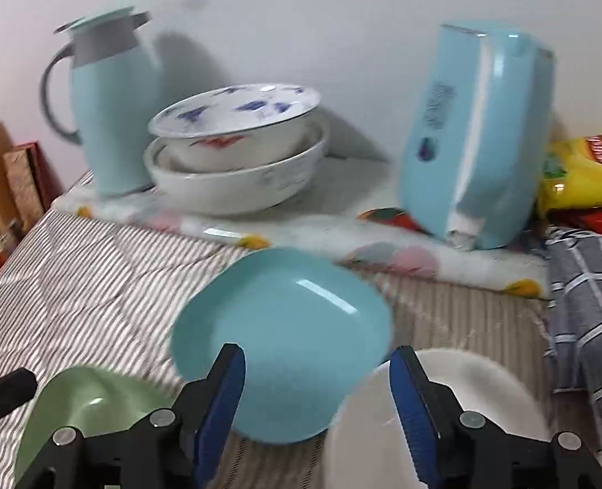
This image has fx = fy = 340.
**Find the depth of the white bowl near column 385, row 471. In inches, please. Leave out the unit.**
6

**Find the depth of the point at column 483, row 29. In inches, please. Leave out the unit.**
7

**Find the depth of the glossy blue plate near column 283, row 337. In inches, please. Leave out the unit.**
10

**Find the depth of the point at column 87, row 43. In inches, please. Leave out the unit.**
11

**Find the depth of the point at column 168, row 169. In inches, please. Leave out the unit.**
13

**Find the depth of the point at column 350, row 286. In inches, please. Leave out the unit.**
10

